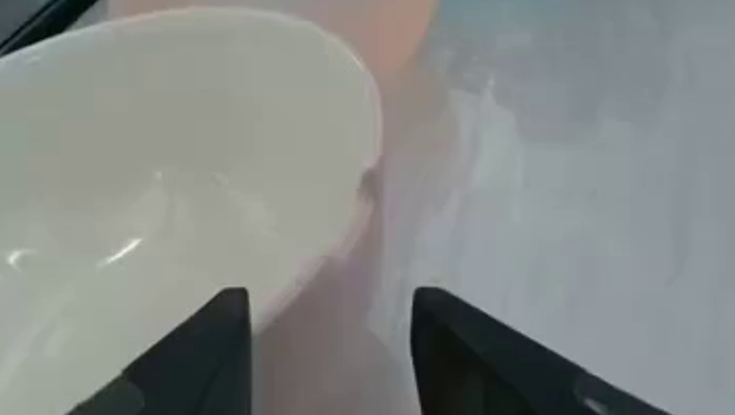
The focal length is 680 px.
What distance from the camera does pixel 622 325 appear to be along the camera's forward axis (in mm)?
212

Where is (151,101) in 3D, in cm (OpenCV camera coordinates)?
(-8.1, -4.0, 24.6)

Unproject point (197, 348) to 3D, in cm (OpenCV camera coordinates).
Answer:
(-2.1, 1.7, 8.0)

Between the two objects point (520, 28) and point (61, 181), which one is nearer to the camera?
point (61, 181)

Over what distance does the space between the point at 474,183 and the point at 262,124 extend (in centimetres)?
9.3

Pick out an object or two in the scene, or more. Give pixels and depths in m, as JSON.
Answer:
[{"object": "cream-white bowl", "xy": [55, 258], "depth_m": 0.241}]

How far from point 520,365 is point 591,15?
1.091 feet

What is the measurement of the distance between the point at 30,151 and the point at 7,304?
5.8 centimetres

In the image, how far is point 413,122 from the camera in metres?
0.324

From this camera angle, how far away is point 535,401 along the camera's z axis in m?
0.071

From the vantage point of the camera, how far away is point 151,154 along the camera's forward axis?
0.251 metres

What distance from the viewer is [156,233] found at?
0.252 m

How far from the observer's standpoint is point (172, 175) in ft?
0.830

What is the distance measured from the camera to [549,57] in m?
0.348

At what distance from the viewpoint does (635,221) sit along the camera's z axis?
9.68 inches

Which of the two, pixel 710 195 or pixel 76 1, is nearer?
pixel 710 195

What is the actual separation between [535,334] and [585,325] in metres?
0.015

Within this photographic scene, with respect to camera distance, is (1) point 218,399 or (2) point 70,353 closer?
(1) point 218,399
